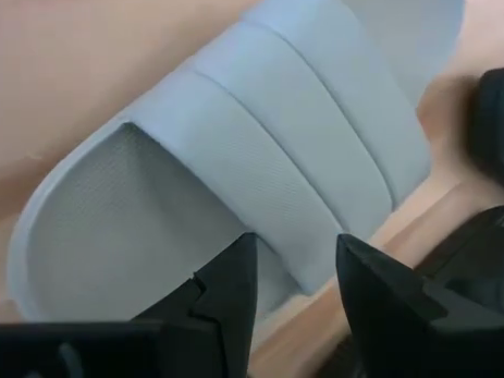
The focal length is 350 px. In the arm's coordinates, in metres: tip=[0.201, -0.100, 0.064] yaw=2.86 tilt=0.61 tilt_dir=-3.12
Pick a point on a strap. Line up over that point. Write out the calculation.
Strap: at (291, 242)
Going straight down, the gripper lands at: (271, 234)
Gap right in the picture: about 0.009 m
Gap up in the picture: about -0.005 m
Picture right, in the arm's axes = (cos(yaw), sin(yaw)) = (cos(2.86), sin(2.86)) = (-0.961, 0.278)
Picture up, in the arm's axes = (-sin(yaw), cos(yaw)) = (-0.278, -0.961)
Move = gap right * picture right + gap up * picture up = 0.009 * (-0.961, 0.278) + (-0.005) * (-0.278, -0.961) = (-0.007, 0.007) m
New position = tip + move = (0.201, -0.100) + (-0.007, 0.007) = (0.194, -0.093) m
Distance to move = sqrt((-0.007)^2 + 0.007^2) = 0.010 m
Lined up to begin with (within 0.02 m)? 0.010 < 0.02, so yes
